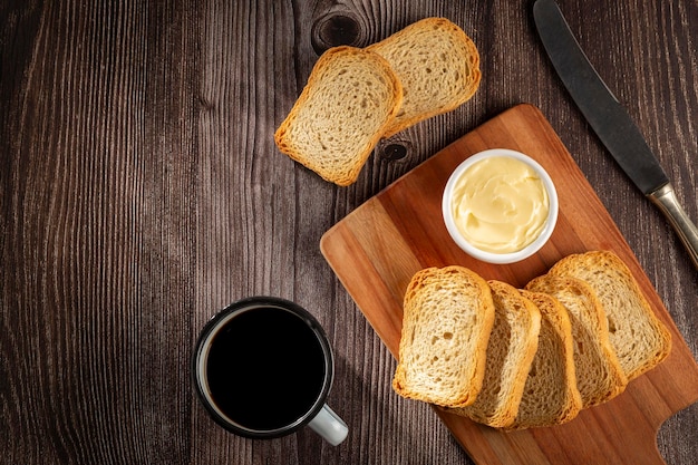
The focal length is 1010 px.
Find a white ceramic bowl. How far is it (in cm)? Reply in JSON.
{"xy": [493, 254], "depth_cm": 61.1}
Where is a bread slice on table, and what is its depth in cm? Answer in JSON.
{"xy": [506, 358], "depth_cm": 61.0}
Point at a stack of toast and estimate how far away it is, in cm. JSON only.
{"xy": [526, 340], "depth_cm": 60.0}
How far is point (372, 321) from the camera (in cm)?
63.3
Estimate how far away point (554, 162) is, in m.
0.640
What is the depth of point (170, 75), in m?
0.655
